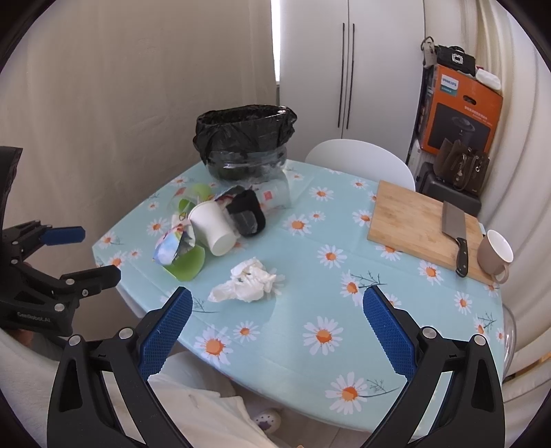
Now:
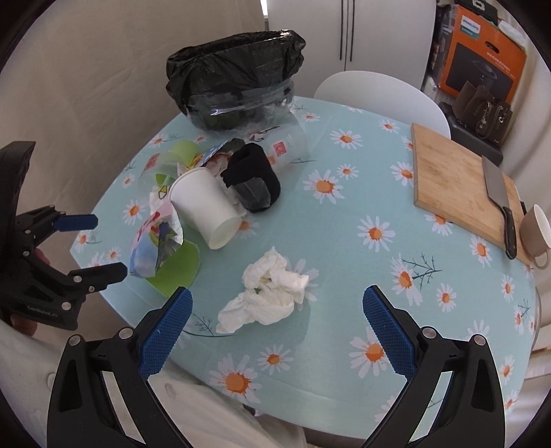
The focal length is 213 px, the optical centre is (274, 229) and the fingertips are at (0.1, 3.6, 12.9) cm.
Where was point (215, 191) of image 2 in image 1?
[221, 218]
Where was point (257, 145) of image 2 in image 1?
[252, 191]
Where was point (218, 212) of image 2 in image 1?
[221, 230]
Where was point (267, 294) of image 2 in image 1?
[246, 282]
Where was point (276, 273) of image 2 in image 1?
[253, 268]
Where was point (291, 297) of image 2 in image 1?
[261, 285]
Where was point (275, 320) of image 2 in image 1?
[249, 300]
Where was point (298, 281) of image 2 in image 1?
[268, 275]
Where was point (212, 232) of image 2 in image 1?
[215, 242]
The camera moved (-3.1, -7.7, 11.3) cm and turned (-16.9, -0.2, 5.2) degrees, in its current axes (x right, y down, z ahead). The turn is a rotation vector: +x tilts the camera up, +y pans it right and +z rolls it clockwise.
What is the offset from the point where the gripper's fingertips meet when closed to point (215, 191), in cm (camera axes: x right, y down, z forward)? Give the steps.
Same point in image 1: (221, 218)
Lens distortion: small
With the camera's turn undone = (221, 218) rotated by (16.9, 0.2, -5.2) degrees = (215, 157)
Parallax in y = 157 - 191 = -34 px
Pixels from centre = 157 - 229 = -72 px
Depth = (focal length * move down - pixels from centre * move ahead) / parallax = (213 * (-7.7) - (-72) * 11.3) / (-34) = (-1640.1 - (-813.6)) / (-34) = -826.5 / (-34) = 24.3 cm
Right of the camera: about -7.1 cm
Down from the camera: about -4.5 cm
From the fingertips = (right, down, depth) - fingertips = (-7.1, -4.5, 24.3) - (0.1, 3.6, 12.9) = (-7.2, -8.1, 11.4) cm
Between the fingers? no
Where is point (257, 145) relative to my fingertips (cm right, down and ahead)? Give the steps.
Same point in image 1: (252, 191)
Lens distortion: too large to triangulate
Depth by eye: about 25.3 cm
Right of the camera: about -2.2 cm
Down from the camera: about -10.5 cm
From the fingertips = (right, down, depth) - fingertips = (-2.2, -10.5, 25.3) - (0.1, 3.6, 12.9) = (-2.3, -14.1, 12.4) cm
Between the fingers? no
